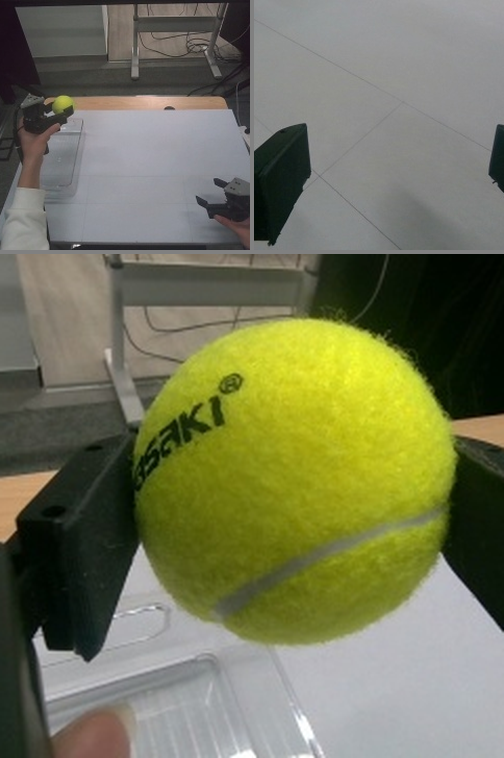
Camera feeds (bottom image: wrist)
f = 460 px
### Before I do anything, I need to know how wide the yellow-green tennis ball at 291,479 is.
Looks like 5.4 cm.

### Camera-to-yellow-green tennis ball at 291,479 range?
Its depth is about 6.3 cm.

